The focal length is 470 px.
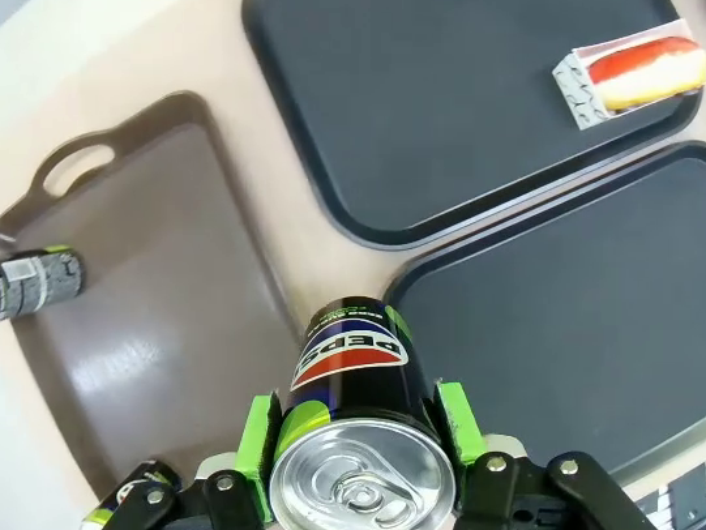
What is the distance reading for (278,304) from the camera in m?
0.37

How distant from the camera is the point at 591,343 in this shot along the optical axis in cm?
34.3

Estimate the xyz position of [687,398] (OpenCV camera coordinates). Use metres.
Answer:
(0.300, 0.119, 0.338)

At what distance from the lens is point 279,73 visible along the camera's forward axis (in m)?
0.35

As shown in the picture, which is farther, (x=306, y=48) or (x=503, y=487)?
(x=306, y=48)

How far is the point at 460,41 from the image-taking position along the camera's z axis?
32.8cm

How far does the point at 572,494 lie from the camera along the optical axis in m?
0.09

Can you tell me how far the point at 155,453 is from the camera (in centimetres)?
39.9

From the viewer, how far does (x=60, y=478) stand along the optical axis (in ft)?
1.41

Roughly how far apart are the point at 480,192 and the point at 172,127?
25.1 centimetres

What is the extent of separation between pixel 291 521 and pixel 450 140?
0.958ft

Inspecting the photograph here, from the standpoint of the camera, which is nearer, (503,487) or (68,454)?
(503,487)

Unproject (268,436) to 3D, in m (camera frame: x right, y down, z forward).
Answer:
(-0.023, 0.047, 0.121)

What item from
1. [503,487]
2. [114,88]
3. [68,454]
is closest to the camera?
[503,487]

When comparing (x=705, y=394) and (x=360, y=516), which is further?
(x=705, y=394)

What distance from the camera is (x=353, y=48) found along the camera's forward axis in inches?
13.32

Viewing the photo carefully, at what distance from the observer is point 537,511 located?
3.58 inches

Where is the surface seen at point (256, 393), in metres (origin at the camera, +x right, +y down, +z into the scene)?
(-0.080, 0.107, 0.378)

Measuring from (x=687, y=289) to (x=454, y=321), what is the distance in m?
0.21

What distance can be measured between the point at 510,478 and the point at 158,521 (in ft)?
0.26

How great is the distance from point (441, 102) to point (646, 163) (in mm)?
172

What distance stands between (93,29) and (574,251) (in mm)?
472

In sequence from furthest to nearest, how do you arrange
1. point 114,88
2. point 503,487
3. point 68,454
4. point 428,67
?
1. point 68,454
2. point 114,88
3. point 428,67
4. point 503,487
